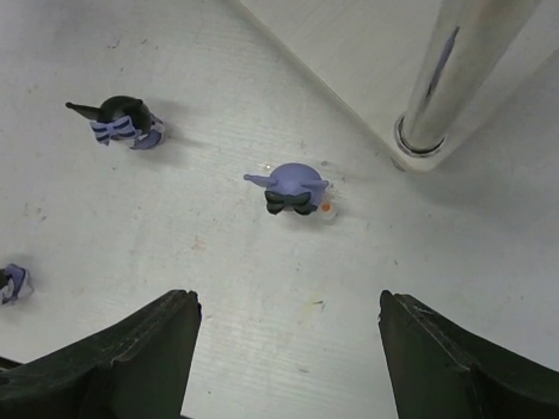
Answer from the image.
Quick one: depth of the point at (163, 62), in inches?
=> about 14.8in
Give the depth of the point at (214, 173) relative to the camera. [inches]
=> about 14.1in
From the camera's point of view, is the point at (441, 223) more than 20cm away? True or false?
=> true
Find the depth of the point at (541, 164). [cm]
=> about 32.0cm
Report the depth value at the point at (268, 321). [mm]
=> about 340mm
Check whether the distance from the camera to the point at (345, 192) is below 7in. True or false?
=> false
